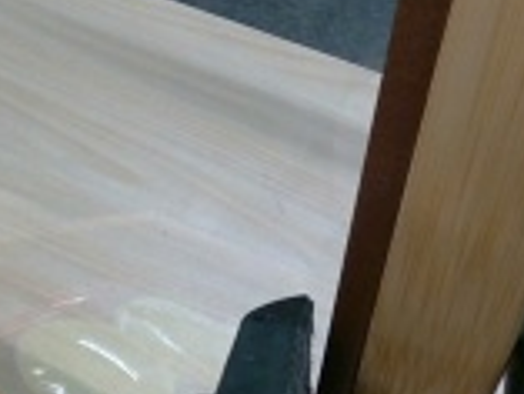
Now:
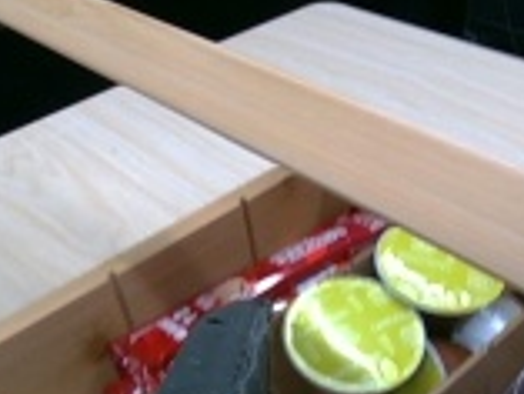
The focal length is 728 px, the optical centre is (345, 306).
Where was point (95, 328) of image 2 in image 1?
out of view
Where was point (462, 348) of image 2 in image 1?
out of view
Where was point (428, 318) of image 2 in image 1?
out of view
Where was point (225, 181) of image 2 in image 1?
out of view
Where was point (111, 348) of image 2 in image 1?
out of view
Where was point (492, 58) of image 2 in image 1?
out of view
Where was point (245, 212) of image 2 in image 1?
out of view
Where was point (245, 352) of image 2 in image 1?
on the gripper
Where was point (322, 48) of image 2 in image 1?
out of view
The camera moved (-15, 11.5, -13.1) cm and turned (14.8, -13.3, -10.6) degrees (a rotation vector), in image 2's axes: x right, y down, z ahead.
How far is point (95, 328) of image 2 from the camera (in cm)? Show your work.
Match in image 1: out of view, so can't triangulate
Estimated depth ~ 30.3 cm
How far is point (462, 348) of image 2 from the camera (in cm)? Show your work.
Match in image 1: out of view, so can't triangulate
Estimated depth ~ 29.8 cm
